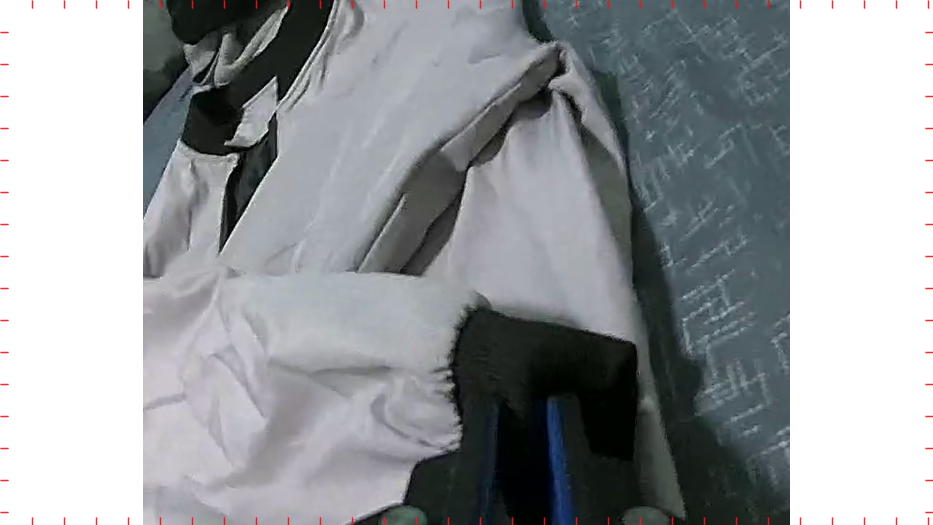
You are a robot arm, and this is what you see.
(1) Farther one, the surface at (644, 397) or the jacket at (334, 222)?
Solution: the jacket at (334, 222)
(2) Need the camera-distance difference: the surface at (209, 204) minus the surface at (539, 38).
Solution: ~17.0 cm
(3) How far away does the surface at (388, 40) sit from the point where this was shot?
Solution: ~33.3 cm
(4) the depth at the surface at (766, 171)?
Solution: ~15.1 cm
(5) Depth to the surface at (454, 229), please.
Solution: ~22.6 cm
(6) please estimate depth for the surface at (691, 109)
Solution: ~18.5 cm
